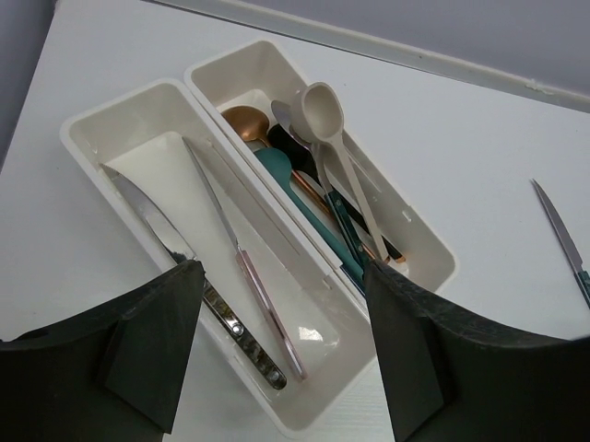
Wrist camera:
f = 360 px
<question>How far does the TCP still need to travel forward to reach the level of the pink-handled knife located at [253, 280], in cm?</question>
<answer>The pink-handled knife located at [253, 280]: 7.5cm.</answer>
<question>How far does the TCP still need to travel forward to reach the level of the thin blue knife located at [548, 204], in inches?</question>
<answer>The thin blue knife located at [548, 204] is 8.3in ahead.</answer>
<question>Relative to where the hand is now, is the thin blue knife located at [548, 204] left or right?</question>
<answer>Should be right.</answer>
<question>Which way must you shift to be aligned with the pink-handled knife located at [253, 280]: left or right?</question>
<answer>Left, as far as I can tell.</answer>
